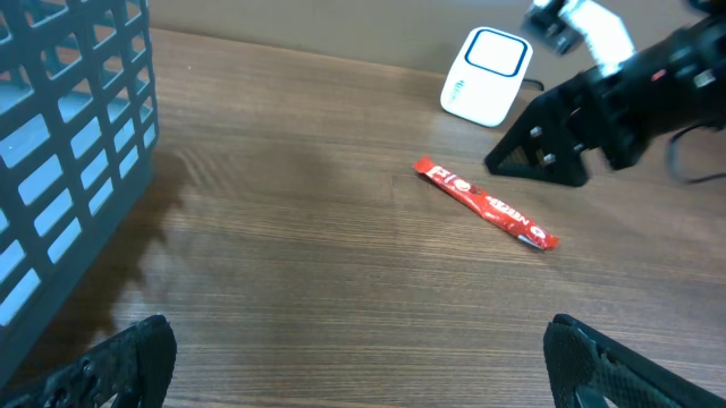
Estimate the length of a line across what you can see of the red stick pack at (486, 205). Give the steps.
Real size ≈ 15.3 cm
Edges: (418, 163), (554, 247)
Size in pixels = √((554 − 418)² + (247 − 163)²) = 160 px
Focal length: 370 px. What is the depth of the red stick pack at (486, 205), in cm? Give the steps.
Distance from the camera = focal length × real size ÷ size in pixels = 370 × 15.3 ÷ 160 = 35.4 cm
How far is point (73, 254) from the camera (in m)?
0.218
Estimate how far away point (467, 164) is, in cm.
42.1
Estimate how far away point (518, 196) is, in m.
0.394
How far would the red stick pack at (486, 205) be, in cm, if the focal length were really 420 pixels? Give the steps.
Distance from the camera = focal length × real size ÷ size in pixels = 420 × 15.3 ÷ 160 = 40.2 cm
